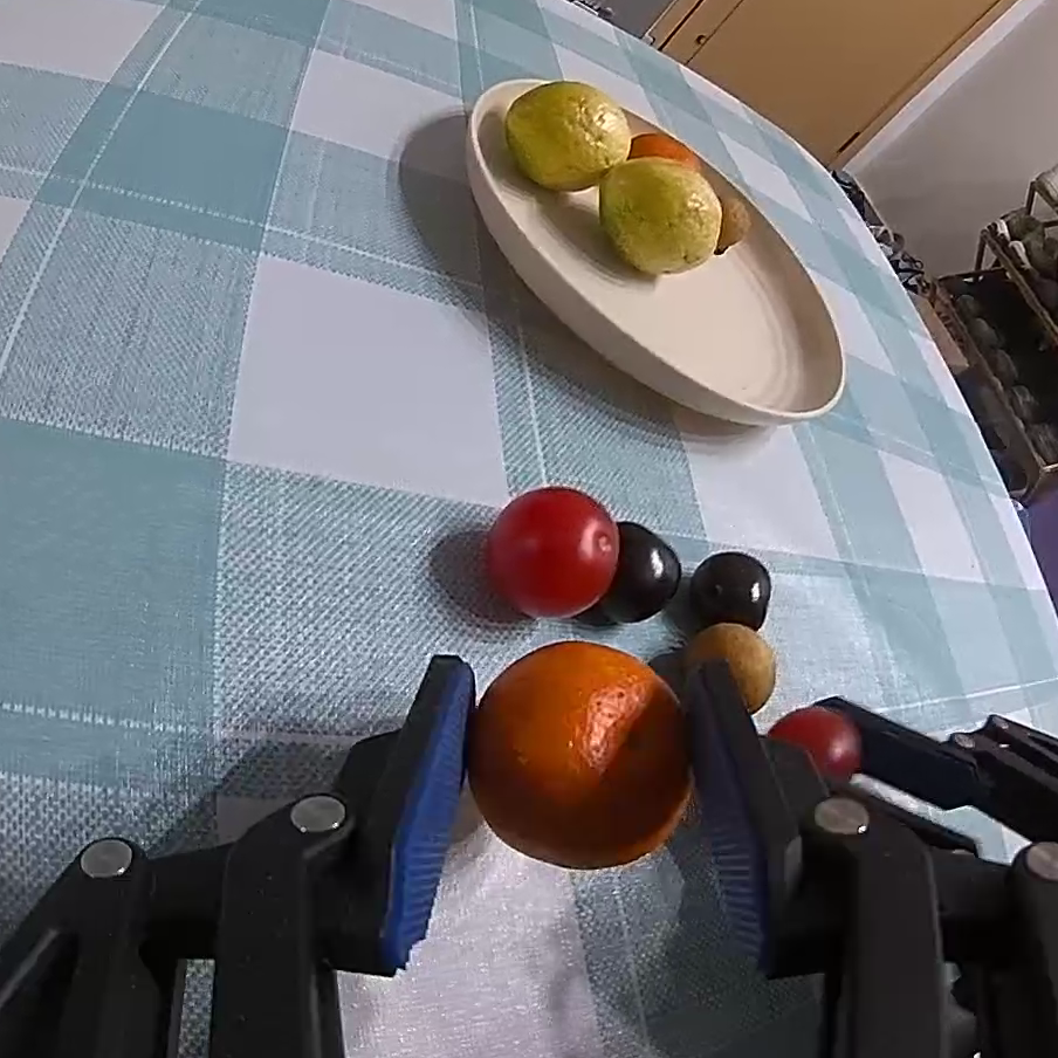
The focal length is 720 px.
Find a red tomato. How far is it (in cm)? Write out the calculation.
Location: (550, 552)
Opposite edges: (485, 552), (618, 552)
Size in pixels = 618 - 485 = 133 px
Actual size ≈ 3.5 cm
Distance = focal length · actual size / size in pixels = 720 · 3.5 / 133 = 18.9 cm
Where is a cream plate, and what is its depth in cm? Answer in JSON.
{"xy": [739, 336], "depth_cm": 36.0}
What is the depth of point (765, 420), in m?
0.29
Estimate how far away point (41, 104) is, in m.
0.18
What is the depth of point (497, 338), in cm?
25.7
